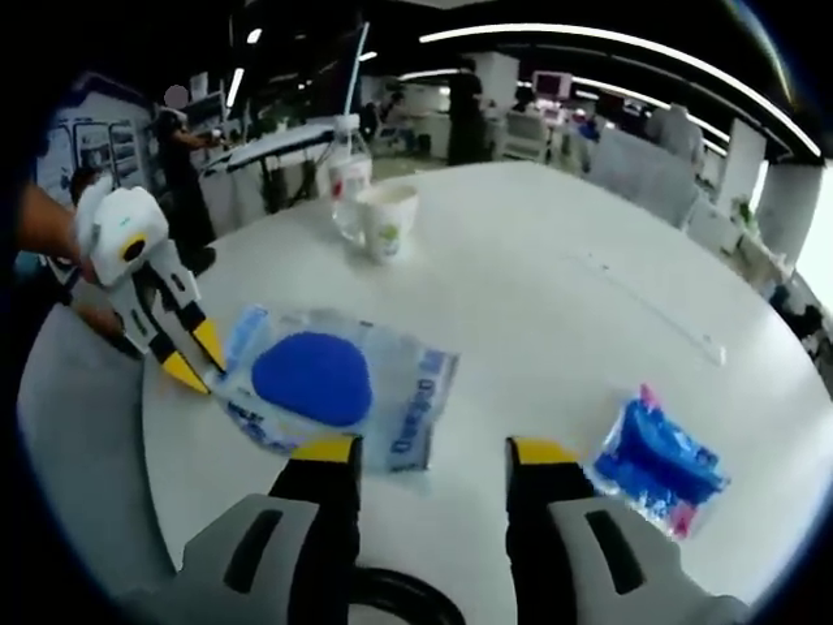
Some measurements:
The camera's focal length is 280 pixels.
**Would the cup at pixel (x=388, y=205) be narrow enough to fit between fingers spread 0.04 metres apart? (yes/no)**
No

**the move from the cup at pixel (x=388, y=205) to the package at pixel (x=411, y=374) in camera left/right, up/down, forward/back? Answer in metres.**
Right 0.028 metres; down 0.160 metres; back 0.053 metres

